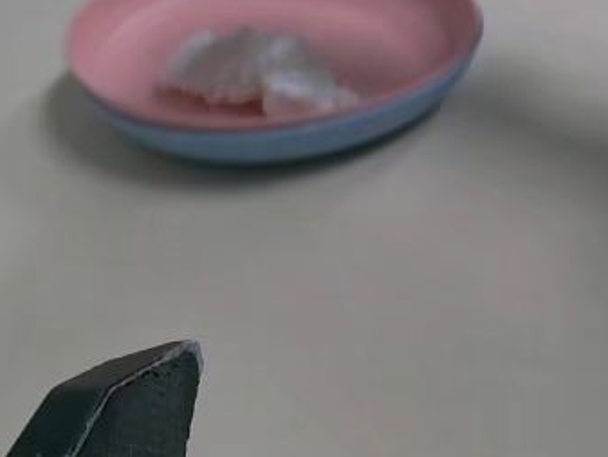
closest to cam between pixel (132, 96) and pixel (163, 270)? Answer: pixel (163, 270)
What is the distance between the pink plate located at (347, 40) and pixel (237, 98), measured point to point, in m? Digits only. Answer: 0.086
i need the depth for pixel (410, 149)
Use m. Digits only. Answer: 0.305
